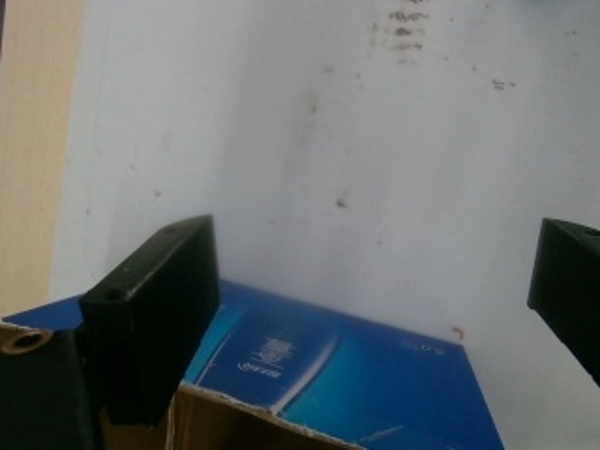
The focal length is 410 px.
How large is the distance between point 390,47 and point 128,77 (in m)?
0.215

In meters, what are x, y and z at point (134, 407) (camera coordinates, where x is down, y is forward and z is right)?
(0.032, 0.074, -0.029)

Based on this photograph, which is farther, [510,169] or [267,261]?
[267,261]

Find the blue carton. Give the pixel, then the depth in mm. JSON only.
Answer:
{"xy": [349, 366], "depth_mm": 230}

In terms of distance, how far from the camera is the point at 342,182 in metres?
0.315

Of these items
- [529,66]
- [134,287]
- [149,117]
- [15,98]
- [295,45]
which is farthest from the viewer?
[15,98]

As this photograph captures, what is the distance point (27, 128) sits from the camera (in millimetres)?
394

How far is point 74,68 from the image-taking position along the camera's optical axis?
1.224ft

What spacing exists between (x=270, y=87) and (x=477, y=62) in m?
0.155

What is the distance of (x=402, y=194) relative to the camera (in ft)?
1.001

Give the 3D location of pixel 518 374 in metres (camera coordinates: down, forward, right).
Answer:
(0.114, 0.297, 0.167)

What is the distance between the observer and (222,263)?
344mm

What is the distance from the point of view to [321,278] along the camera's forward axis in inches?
12.79

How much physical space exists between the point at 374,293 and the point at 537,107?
0.182m

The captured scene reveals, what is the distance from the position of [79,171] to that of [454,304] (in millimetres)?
332

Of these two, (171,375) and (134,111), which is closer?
(171,375)

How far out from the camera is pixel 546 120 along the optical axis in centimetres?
27.8

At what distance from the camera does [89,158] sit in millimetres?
364
